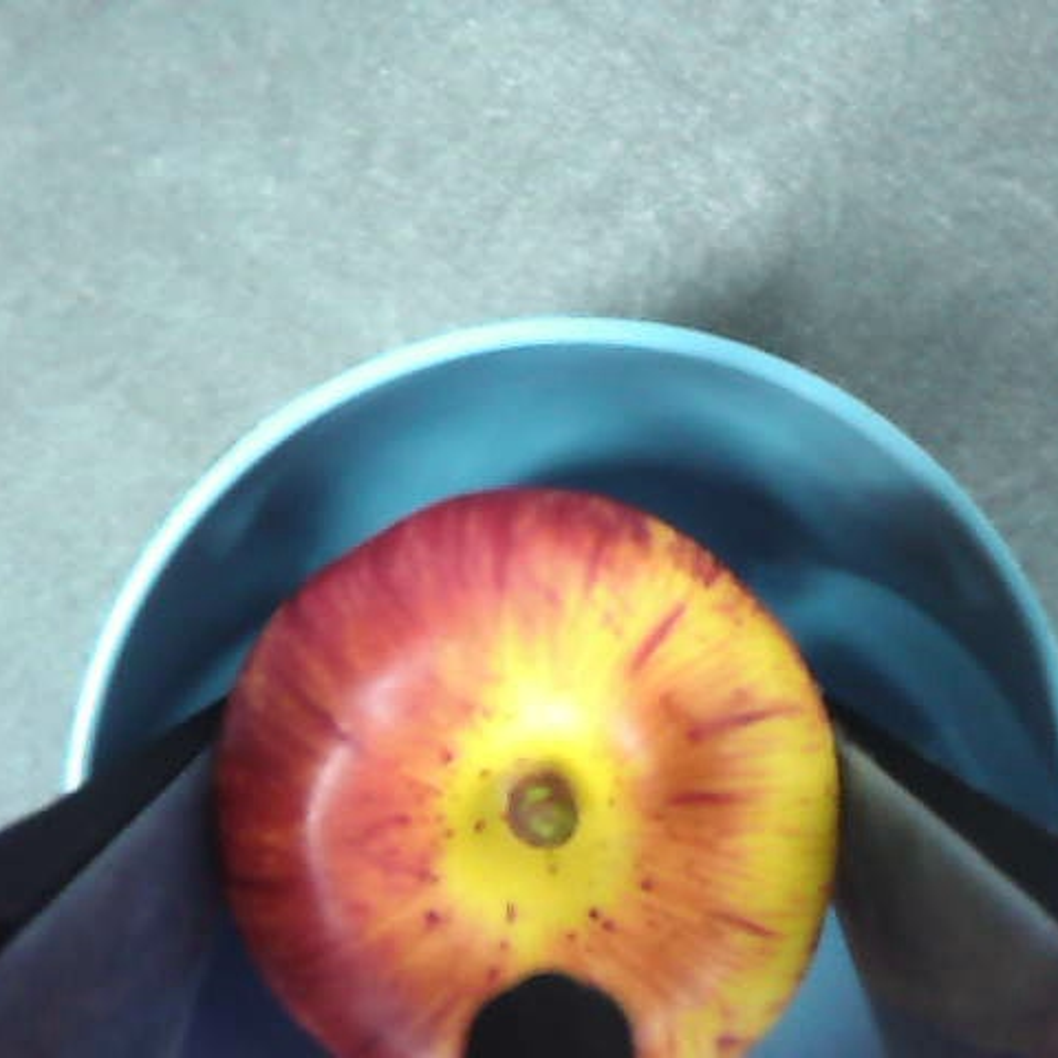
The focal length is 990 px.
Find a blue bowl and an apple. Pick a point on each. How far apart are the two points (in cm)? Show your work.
Blue bowl: at (907, 605), depth ≈ 13.8 cm
Apple: at (525, 743), depth ≈ 9.5 cm
Difference in the image plane ≈ 5.3 cm
Depth difference = 13.8 - 9.5 = 4.3 cm
Distance = √(difference in the image plane² + depth difference²) = √(5.3² + 4.3²) = 6.8 cm
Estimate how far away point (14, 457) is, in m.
0.177
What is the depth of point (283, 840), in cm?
9.7
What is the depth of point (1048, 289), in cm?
17.1
